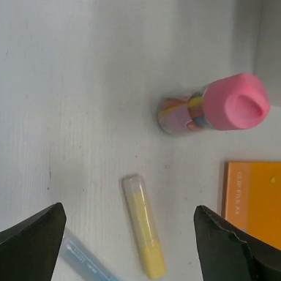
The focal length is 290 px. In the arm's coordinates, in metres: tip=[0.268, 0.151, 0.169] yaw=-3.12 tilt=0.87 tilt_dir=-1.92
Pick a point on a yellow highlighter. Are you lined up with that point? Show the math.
Yellow highlighter: at (144, 227)
Where the gripper would land if lowered vertically: (73, 182)
Offset right in the image ≈ 0.073 m
Offset up in the image ≈ -0.051 m
Image right, in the arm's axes = (cos(yaw), sin(yaw)) = (cos(-3.12), sin(-3.12)) = (-1.000, -0.022)
Image up, in the arm's axes = (-sin(yaw), cos(yaw)) = (0.022, -1.000)
Move = offset right · image right + offset up · image up = 0.073 · (-1.000, -0.022) + (-0.051) · (0.022, -1.000) = (-0.074, 0.049) m
Goal = tip + move = (0.268, 0.151) + (-0.074, 0.049) = (0.194, 0.200) m
Length of the move = √((-0.074)² + 0.049²) = 0.089 m
Lined up (within 0.02 m)? 0.089 ≥ 0.02, so no
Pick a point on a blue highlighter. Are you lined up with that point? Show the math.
Blue highlighter: at (93, 274)
Where the gripper would land if lowered vertically: (73, 182)
Offset right in the image ≈ 0.017 m
Offset up in the image ≈ -0.096 m
Image right, in the arm's axes = (cos(yaw), sin(yaw)) = (cos(-3.12), sin(-3.12)) = (-1.000, -0.022)
Image up, in the arm's axes = (-sin(yaw), cos(yaw)) = (0.022, -1.000)
Move = offset right · image right + offset up · image up = 0.017 · (-1.000, -0.022) + (-0.096) · (0.022, -1.000) = (-0.019, 0.096) m
Goal = tip + move = (0.268, 0.151) + (-0.019, 0.096) = (0.249, 0.247) m
Length of the move = √((-0.019)² + 0.096²) = 0.098 m
Lined up (within 0.02 m)? 0.098 ≥ 0.02, so no
